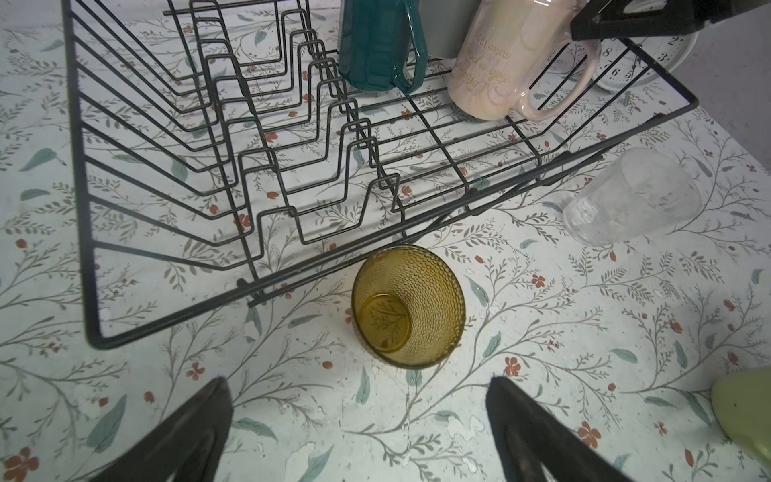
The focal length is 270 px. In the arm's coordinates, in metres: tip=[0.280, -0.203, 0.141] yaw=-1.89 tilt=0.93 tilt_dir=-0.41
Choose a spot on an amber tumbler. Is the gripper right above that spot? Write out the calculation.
Amber tumbler: pixel (408, 305)
Spot straight below the gripper: (348, 385)
Offset right in the image ≈ 0.049 m
Offset up in the image ≈ 0.057 m
Image right, in the arm's axes = (cos(yaw), sin(yaw)) = (cos(-1.89), sin(-1.89)) = (-0.314, -0.949)
Image up, in the arm's axes = (-sin(yaw), cos(yaw)) = (0.949, -0.314)
Move = offset right × image right + offset up × image up = 0.049 × (-0.314, -0.949) + 0.057 × (0.949, -0.314) = (0.039, -0.064) m
Goal = tip + move = (0.280, -0.203) + (0.039, -0.064) = (0.319, -0.267) m
Length of the move = √(0.039² + (-0.064)²) = 0.075 m
Lined up (within 0.02 m)? 0.075 ≥ 0.02, so no
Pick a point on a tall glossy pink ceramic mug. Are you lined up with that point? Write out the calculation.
Tall glossy pink ceramic mug: pixel (520, 31)
Spot straight below the gripper: (348, 385)
Offset right in the image ≈ 0.138 m
Offset up in the image ≈ 0.259 m
Image right, in the arm's axes = (cos(yaw), sin(yaw)) = (cos(-1.89), sin(-1.89)) = (-0.314, -0.949)
Image up, in the arm's axes = (-sin(yaw), cos(yaw)) = (0.949, -0.314)
Move = offset right × image right + offset up × image up = 0.138 × (-0.314, -0.949) + 0.259 × (0.949, -0.314) = (0.202, -0.212) m
Goal = tip + move = (0.280, -0.203) + (0.202, -0.212) = (0.482, -0.415) m
Length of the move = √(0.202² + (-0.212)²) = 0.293 m
Lined up (within 0.02 m)? 0.293 ≥ 0.02, so no
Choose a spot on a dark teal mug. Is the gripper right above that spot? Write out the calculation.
Dark teal mug: pixel (378, 24)
Spot straight below the gripper: (348, 385)
Offset right in the image ≈ 0.017 m
Offset up in the image ≈ 0.291 m
Image right, in the arm's axes = (cos(yaw), sin(yaw)) = (cos(-1.89), sin(-1.89)) = (-0.314, -0.949)
Image up, in the arm's axes = (-sin(yaw), cos(yaw)) = (0.949, -0.314)
Move = offset right × image right + offset up × image up = 0.017 × (-0.314, -0.949) + 0.291 × (0.949, -0.314) = (0.271, -0.108) m
Goal = tip + move = (0.280, -0.203) + (0.271, -0.108) = (0.551, -0.311) m
Length of the move = √(0.271² + (-0.108)²) = 0.292 m
Lined up (within 0.02 m)? 0.292 ≥ 0.02, so no
